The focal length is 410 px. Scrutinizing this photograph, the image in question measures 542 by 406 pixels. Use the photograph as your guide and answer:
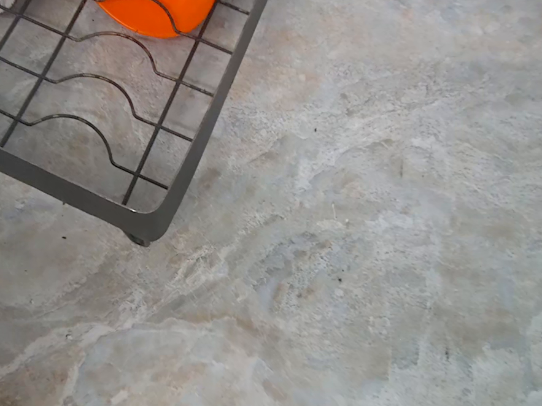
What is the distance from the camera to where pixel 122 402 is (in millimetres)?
234

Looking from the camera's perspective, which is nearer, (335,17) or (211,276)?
(211,276)

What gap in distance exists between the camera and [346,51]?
0.351 m

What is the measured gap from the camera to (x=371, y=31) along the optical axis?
0.363m

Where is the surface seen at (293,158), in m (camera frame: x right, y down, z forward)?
(0.013, -0.029, 0.312)

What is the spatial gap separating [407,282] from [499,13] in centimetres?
23.5

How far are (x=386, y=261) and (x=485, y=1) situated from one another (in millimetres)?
234

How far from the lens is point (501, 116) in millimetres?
362

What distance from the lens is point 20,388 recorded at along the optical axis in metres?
0.222

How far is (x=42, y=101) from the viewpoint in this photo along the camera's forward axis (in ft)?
0.904

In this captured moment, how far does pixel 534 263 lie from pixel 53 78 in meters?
0.360

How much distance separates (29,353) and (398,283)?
0.245 meters

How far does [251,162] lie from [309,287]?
92 millimetres

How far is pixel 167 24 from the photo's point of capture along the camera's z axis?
29.9 centimetres

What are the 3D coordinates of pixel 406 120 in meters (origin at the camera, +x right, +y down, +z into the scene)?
(0.096, -0.057, 0.343)

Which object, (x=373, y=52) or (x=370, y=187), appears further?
(x=373, y=52)

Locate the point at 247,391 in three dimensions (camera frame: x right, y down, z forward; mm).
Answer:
(-16, 111, 255)

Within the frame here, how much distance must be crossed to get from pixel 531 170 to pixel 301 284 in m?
0.193

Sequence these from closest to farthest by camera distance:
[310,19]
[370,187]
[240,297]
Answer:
[240,297]
[370,187]
[310,19]

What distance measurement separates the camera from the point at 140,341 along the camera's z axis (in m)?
0.248

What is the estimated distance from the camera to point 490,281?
0.316 metres

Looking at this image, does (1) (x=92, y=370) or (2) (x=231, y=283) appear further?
(2) (x=231, y=283)

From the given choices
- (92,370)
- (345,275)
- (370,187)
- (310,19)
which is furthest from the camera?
(310,19)
